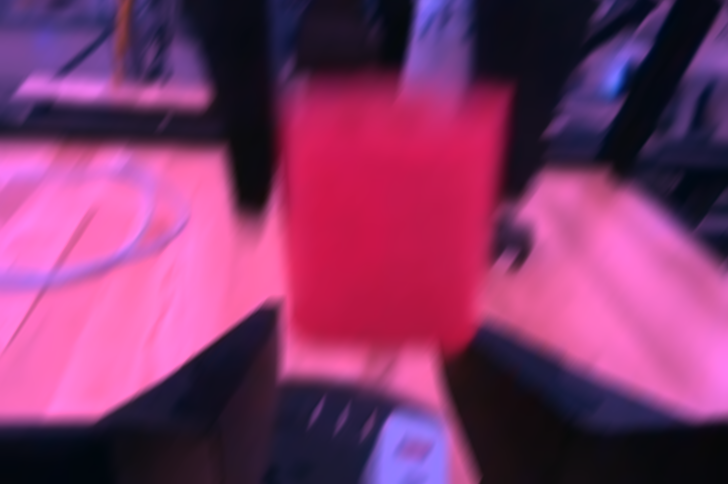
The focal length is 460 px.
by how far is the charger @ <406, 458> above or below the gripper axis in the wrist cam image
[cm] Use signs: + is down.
9.2
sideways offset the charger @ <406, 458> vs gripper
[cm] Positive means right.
2.6
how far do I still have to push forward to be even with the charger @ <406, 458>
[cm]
5.0
